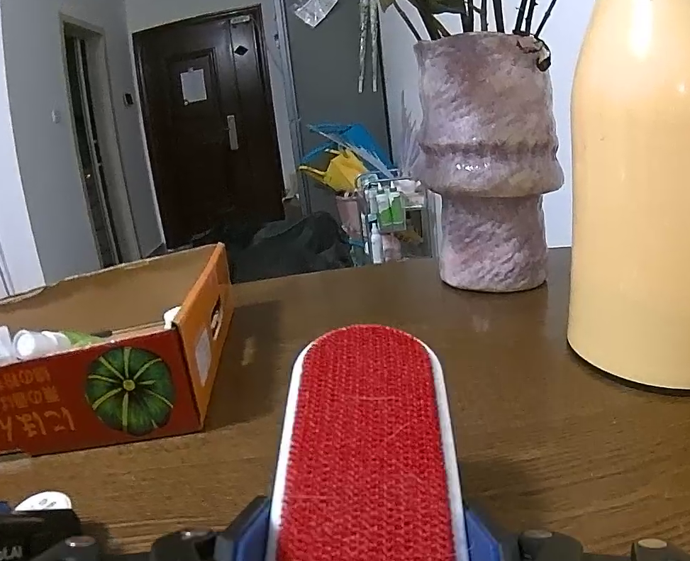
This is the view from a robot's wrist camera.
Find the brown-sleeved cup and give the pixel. Brown-sleeved cup not visible.
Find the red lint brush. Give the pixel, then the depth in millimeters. (x=366, y=481), 125 millimetres
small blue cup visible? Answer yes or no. No.
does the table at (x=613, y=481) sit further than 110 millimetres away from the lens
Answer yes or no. Yes.
